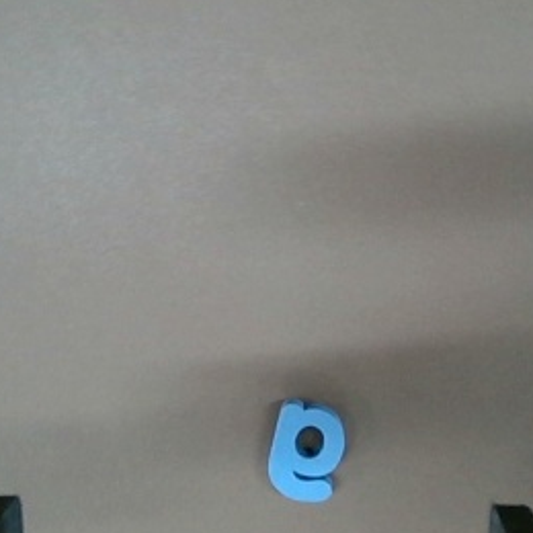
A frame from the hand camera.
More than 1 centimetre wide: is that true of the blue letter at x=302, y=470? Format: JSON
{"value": true}
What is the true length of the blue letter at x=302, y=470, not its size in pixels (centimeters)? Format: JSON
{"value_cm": 3.3}
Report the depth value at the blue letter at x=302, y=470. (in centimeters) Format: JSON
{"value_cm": 26.8}
